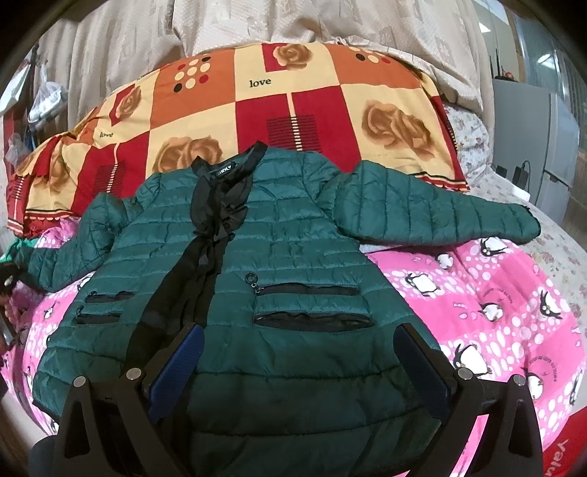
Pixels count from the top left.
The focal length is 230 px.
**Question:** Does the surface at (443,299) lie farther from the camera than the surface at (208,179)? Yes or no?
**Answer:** No.

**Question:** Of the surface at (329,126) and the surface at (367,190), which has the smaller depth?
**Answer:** The surface at (367,190).

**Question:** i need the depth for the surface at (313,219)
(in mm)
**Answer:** Roughly 383 mm.

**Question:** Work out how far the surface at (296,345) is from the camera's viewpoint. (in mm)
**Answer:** Roughly 180 mm.

